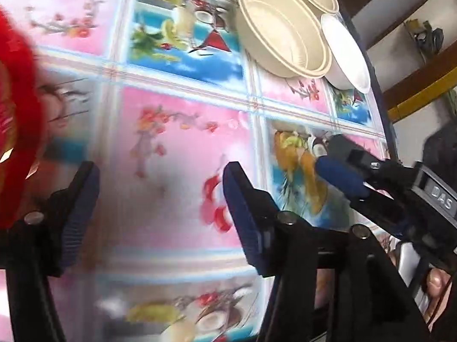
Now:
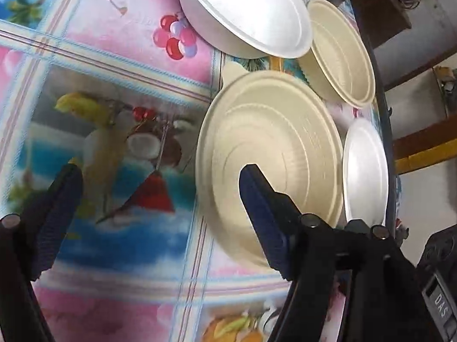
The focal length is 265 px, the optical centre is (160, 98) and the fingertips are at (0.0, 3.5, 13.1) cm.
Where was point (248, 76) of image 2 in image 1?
out of view
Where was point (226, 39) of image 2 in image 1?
out of view
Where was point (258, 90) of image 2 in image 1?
out of view
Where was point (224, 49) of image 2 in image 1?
out of view
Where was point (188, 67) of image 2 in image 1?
out of view
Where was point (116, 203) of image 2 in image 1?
[197, 43]
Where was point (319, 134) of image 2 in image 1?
[304, 20]
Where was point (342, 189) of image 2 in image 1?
[328, 48]
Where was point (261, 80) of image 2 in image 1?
out of view
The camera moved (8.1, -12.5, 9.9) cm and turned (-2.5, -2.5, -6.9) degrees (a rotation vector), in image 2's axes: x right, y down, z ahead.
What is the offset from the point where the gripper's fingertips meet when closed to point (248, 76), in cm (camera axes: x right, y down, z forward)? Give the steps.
Same point in image 1: out of view, so can't triangulate
Depth by eye: about 16.3 cm
Right of the camera: about 5.6 cm
Down from the camera: about -1.4 cm
From the fingertips = (right, down, depth) - fingertips = (5.6, -1.4, 16.3) - (0.0, 3.5, 13.1) = (5.6, -4.9, 3.2) cm
Is that point where the fingertips would close? no
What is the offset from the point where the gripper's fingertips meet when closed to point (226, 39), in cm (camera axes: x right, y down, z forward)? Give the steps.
Same point in image 1: out of view, so can't triangulate
Depth by eye: about 19.2 cm
Right of the camera: about 5.0 cm
Down from the camera: about -4.4 cm
From the fingertips = (right, down, depth) - fingertips = (5.0, -4.4, 19.2) - (0.0, 3.5, 13.1) = (5.0, -7.9, 6.1) cm
Is that point where the fingertips would close? no
